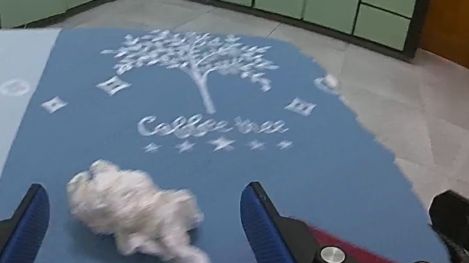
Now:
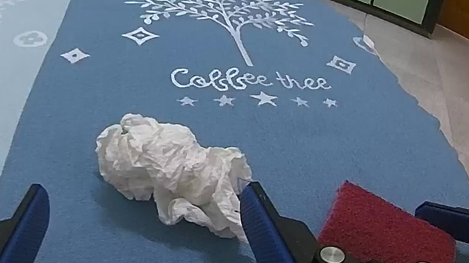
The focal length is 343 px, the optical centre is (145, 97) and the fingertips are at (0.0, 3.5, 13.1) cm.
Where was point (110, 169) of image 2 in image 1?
[79, 208]
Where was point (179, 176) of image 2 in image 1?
[134, 215]
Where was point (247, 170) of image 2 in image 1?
[194, 209]
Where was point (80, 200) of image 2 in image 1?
[55, 232]
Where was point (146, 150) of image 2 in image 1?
[107, 193]
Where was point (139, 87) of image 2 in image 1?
[109, 135]
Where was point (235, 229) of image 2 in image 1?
[181, 260]
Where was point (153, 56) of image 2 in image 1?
[124, 105]
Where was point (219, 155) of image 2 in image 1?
[169, 197]
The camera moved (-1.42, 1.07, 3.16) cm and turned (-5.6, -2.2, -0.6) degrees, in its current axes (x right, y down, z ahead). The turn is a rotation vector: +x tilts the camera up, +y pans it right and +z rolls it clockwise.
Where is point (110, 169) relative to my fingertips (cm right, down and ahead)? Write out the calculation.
Match in image 1: (79, 208)
Lens distortion: too large to triangulate
Depth by eye ≈ 15.2 cm
Right of the camera = (x - centre x) · depth / focal length = (110 - 145) · 15.2 / 343 = -1.6 cm
Down from the camera = (y - centre y) · depth / focal length = (169 - 97) · 15.2 / 343 = 3.2 cm
From the fingertips = (right, down, depth) - fingertips = (-1.6, 3.2, 15.2) - (0.0, 3.5, 13.1) = (-1.6, -0.3, 2.1) cm
Is that point where the fingertips would close? no
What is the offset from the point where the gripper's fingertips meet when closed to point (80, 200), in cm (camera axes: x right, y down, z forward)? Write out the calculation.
Match in image 1: (55, 232)
Lens distortion: too large to triangulate
Depth by eye ≈ 16.7 cm
Right of the camera ≈ -3.3 cm
Down from the camera ≈ 5.2 cm
From the fingertips = (right, down, depth) - fingertips = (-3.3, 5.2, 16.7) - (0.0, 3.5, 13.1) = (-3.3, 1.7, 3.6) cm
Is that point where the fingertips would close? no
